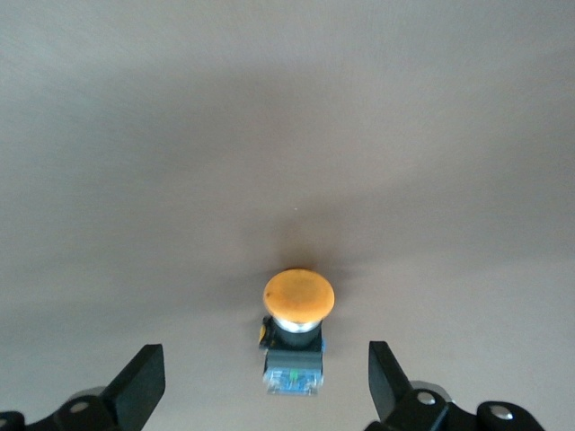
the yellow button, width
About 3.9 centimetres

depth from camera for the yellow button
About 19.0 centimetres

